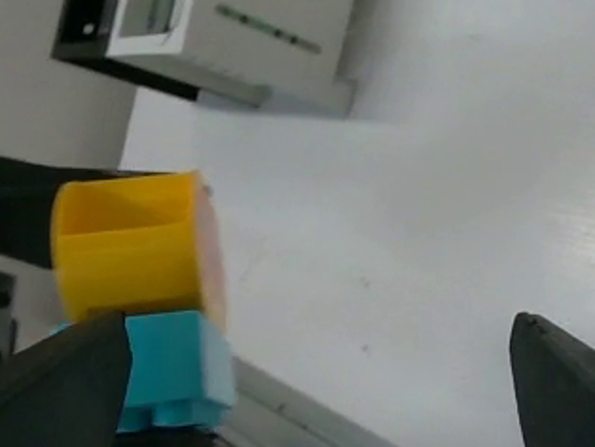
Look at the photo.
Which of the spot at (395, 216) and the spot at (537, 29) is at the greater distance from the camera?
the spot at (395, 216)
how far the spot at (347, 46) from the spot at (216, 298)
360 mm
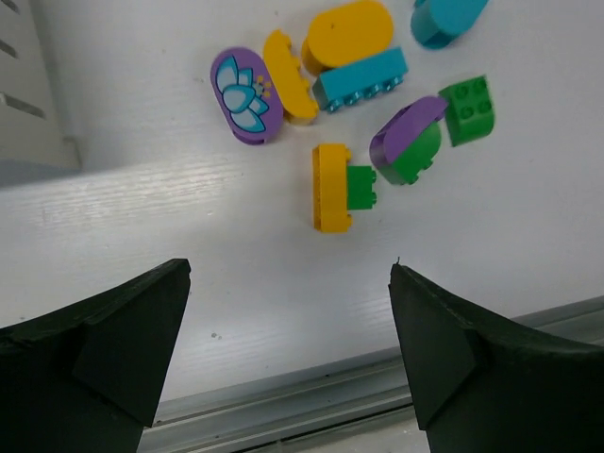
how far the spot at (240, 316) from the spot at (483, 173)
235 mm
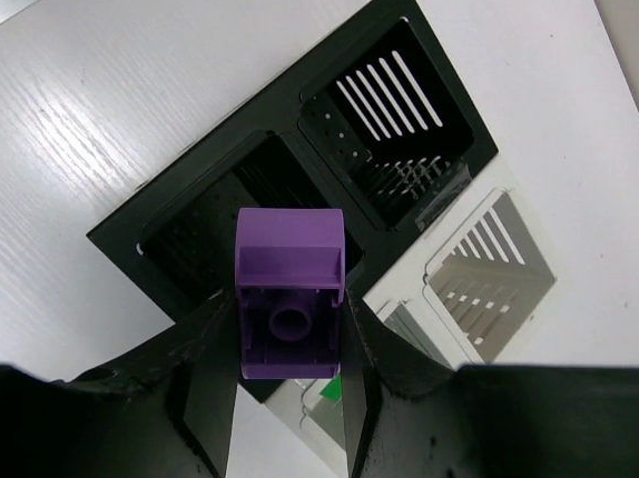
how far the spot at (52, 166) from the spot at (500, 77)
385 mm
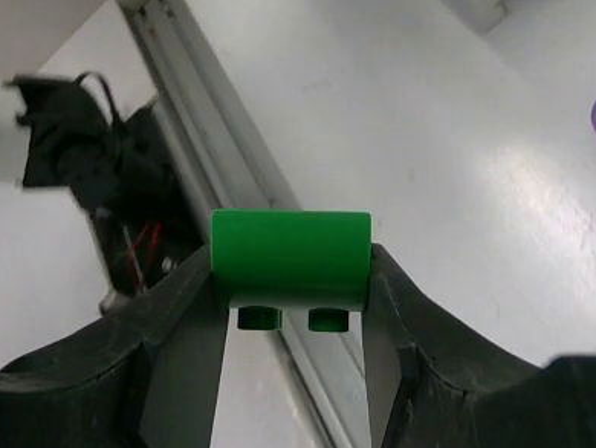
how far the spot at (543, 217) from the spot at (153, 162)
329 mm
